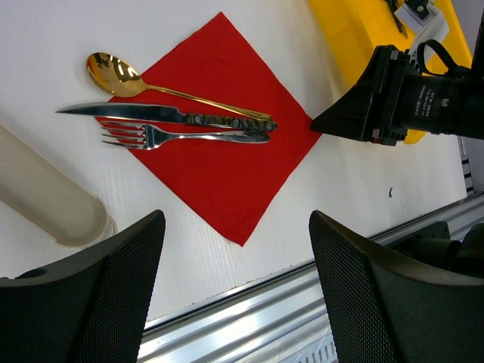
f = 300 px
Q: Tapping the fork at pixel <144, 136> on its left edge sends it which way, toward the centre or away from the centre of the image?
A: toward the centre
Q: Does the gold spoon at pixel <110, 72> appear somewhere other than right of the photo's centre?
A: yes
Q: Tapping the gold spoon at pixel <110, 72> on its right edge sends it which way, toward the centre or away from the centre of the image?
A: away from the centre
